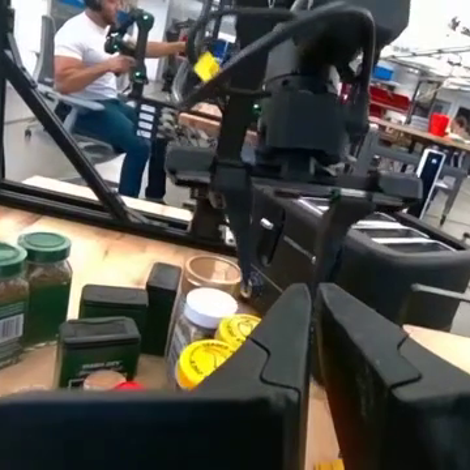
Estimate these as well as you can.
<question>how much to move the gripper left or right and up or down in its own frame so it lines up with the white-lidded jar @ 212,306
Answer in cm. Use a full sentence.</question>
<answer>The in-plane displacement from the gripper axis to the white-lidded jar @ 212,306 amounts to 6 cm left and 13 cm down.</answer>
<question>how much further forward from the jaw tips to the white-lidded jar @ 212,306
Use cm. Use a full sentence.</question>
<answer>For the fingertips to be even with the white-lidded jar @ 212,306, the arm must advance 22 cm.</answer>
